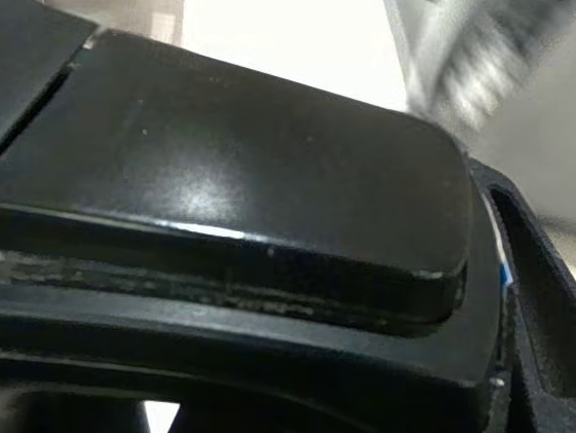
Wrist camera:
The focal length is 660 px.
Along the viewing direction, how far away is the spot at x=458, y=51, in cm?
61.4 centimeters.
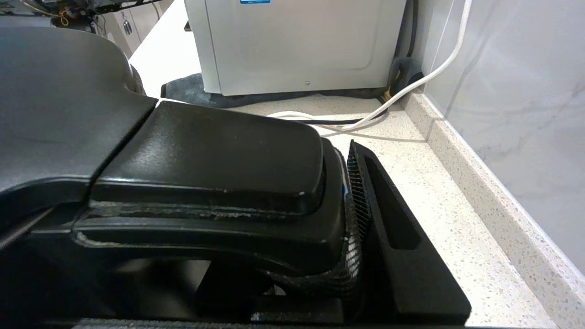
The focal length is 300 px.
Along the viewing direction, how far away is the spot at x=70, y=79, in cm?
7.0 centimeters.
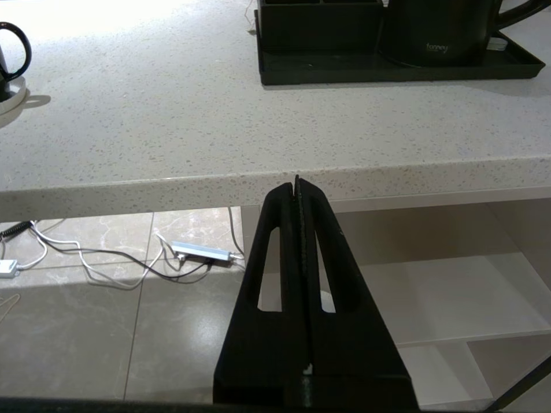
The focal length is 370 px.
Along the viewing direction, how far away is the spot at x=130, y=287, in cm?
126.7 centimeters.
